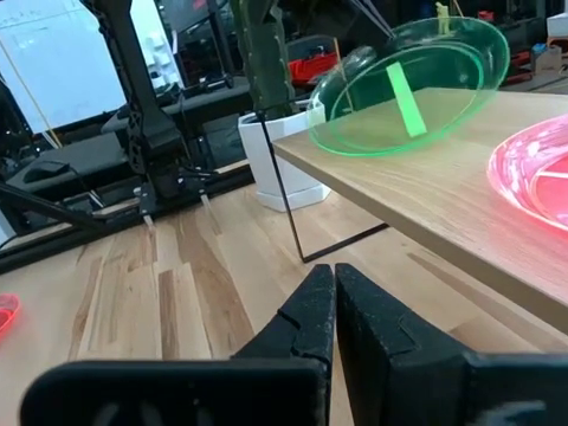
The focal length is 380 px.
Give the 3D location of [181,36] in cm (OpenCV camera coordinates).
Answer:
(-34.3, -59.4, 130.0)

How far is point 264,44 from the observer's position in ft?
1.679

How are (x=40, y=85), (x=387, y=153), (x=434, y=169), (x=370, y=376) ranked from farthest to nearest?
(x=40, y=85)
(x=387, y=153)
(x=434, y=169)
(x=370, y=376)

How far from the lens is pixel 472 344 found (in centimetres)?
28.5

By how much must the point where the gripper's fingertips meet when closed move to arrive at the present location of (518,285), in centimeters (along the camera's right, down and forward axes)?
(6.4, 0.6, 1.6)

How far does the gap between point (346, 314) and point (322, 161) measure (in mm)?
219

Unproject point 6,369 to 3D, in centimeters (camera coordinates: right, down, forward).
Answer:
(-29.2, 16.5, 41.1)

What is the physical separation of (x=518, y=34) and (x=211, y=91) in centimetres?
441.1

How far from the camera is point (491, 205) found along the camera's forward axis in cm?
17.3

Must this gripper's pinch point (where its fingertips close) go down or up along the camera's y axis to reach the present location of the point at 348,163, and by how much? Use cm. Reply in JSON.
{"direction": "up", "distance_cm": 5.4}

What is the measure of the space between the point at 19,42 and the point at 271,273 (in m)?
3.136

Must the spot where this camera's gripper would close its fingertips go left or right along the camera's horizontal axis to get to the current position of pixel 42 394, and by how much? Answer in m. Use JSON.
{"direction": "left", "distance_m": 0.037}

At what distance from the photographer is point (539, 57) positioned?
3.890 metres

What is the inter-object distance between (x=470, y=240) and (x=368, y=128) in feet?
0.646

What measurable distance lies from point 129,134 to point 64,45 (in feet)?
8.776

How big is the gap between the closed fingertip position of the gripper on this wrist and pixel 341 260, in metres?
0.329

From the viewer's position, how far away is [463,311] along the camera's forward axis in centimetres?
31.8

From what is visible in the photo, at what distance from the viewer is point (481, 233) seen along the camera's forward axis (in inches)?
6.13

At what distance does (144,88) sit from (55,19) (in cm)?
272.0

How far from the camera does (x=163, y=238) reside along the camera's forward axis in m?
0.615

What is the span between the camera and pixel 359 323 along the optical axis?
0.075 metres

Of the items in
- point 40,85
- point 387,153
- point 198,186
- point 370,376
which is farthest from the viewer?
point 40,85

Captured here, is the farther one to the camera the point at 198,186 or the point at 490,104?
the point at 198,186

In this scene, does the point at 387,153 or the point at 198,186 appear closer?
the point at 387,153

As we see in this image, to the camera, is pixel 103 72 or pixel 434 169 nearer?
pixel 434 169

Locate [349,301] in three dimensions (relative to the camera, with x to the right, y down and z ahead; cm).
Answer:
(1.4, 1.9, 8.2)

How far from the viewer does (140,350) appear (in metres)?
0.384
